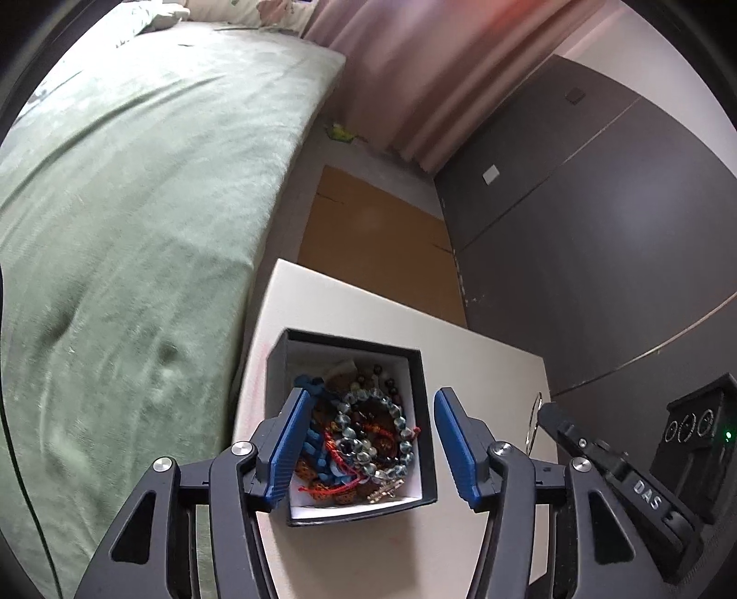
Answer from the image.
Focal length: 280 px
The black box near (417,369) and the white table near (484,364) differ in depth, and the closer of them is the black box.
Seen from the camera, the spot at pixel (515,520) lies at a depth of 0.047 m.
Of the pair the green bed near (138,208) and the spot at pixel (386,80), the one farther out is the spot at pixel (386,80).
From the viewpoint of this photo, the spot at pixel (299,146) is 0.405 m away.
